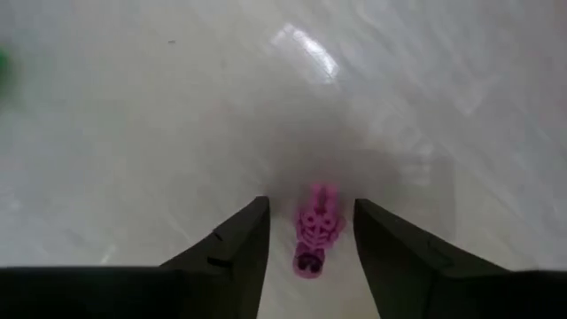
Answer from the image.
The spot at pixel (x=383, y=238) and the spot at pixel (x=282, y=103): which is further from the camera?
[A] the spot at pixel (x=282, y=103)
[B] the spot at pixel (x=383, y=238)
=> A
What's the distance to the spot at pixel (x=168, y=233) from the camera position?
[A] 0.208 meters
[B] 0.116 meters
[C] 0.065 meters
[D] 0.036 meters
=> B
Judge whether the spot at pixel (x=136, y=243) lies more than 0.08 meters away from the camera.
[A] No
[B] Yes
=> B
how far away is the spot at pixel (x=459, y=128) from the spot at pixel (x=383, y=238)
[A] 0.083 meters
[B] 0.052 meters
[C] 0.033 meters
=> B
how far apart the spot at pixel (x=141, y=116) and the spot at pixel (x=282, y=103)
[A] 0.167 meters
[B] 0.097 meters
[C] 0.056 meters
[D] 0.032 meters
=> C
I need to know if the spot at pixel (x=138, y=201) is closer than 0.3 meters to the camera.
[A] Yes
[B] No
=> A
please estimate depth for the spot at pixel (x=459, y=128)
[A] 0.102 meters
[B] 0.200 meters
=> A
